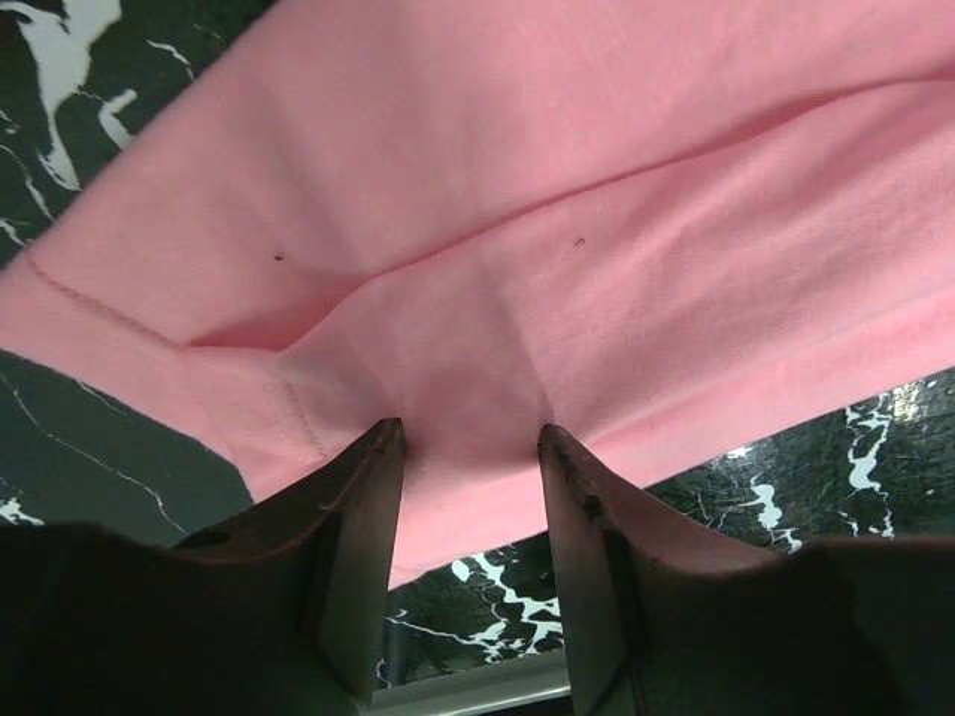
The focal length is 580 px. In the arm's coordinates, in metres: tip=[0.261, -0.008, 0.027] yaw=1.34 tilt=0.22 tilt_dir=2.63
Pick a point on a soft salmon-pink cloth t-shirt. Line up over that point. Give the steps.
Soft salmon-pink cloth t-shirt: pixel (651, 227)
Where the gripper would land: (471, 431)
Error right in the picture ≈ 0.037 m
Error up in the picture ≈ 0.055 m
Picture right, in the arm's axes = (cos(yaw), sin(yaw)) = (cos(1.34), sin(1.34)) = (0.229, 0.973)
Picture up, in the arm's axes = (-sin(yaw), cos(yaw)) = (-0.973, 0.229)
Move = error right · picture right + error up · picture up = 0.037 · (0.229, 0.973) + 0.055 · (-0.973, 0.229) = (-0.045, 0.049) m
Target = tip + move = (0.261, -0.008) + (-0.045, 0.049) = (0.216, 0.041) m
Length of the move = √((-0.045)² + 0.049²) = 0.067 m
Lined up before moving (within 0.02 m)? 0.067 ≥ 0.02, so no
